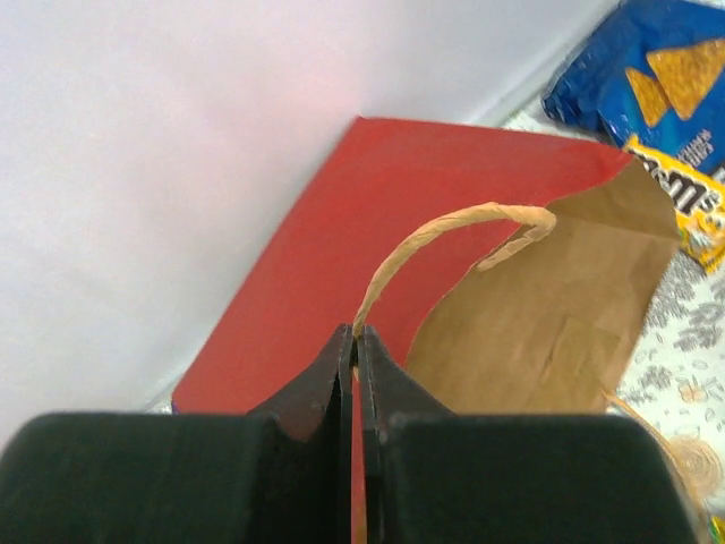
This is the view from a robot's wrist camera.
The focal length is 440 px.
What's nearer the camera in this picture, pixel x=249, y=81 or pixel x=450, y=108? Pixel x=249, y=81.
Give me the depth of pixel x=209, y=228. (in mm) 414 millimetres.
How far is pixel x=97, y=51 from where the picture was taken? (in mm) 270 millimetres.
depth of pixel x=86, y=128
(in mm) 296 millimetres.
Which is more close to camera, pixel x=566, y=33 or pixel x=382, y=94? Pixel x=382, y=94.
Give an estimate of the distance between pixel x=566, y=33 and pixel x=382, y=94. (in mm) 243 millimetres.
